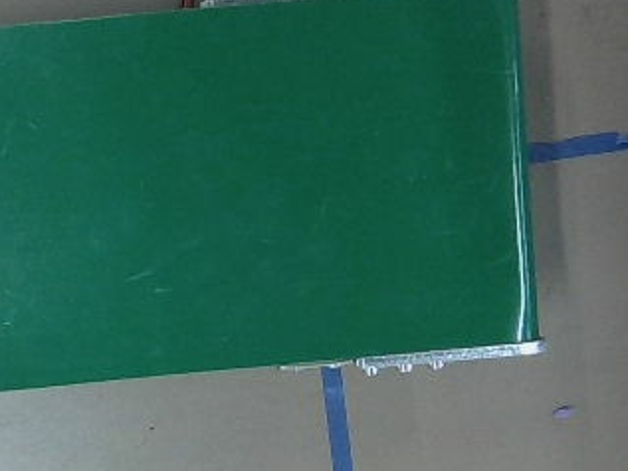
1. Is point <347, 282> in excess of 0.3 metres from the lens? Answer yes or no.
yes
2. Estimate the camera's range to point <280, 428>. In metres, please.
Close to 0.45 metres.
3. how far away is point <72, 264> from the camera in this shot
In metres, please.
Looks like 0.37 metres.
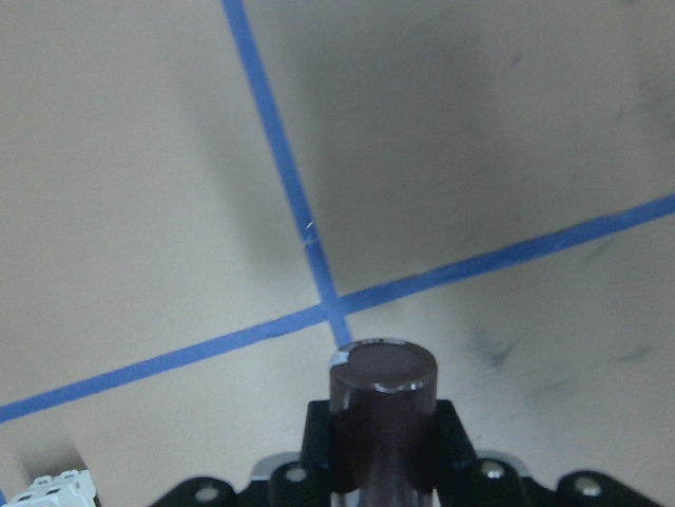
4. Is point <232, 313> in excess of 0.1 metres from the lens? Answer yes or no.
yes
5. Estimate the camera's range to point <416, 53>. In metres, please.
Close to 0.23 metres.
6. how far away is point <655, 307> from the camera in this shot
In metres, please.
Looks like 0.25 metres.
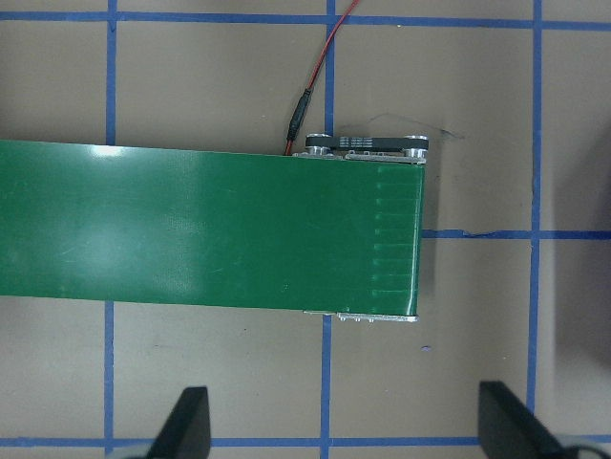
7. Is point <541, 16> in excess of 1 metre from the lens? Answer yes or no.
no
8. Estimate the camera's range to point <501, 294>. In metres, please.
Close to 0.50 metres.
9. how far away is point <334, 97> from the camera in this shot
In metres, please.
Looks like 0.49 metres.
